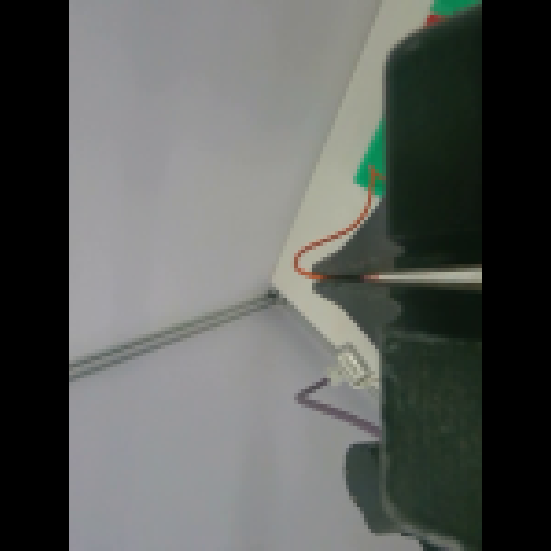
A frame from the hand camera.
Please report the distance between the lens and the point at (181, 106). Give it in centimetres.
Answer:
45.0 centimeters
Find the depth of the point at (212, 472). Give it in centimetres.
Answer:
56.5 centimeters
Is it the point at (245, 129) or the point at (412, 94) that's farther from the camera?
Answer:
the point at (245, 129)
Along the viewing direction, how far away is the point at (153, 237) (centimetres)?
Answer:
55.5 centimeters
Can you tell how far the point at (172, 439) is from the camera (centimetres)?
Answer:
58.4 centimeters
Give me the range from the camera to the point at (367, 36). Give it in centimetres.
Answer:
58.3 centimeters
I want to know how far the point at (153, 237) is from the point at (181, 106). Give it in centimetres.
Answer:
21.0 centimeters
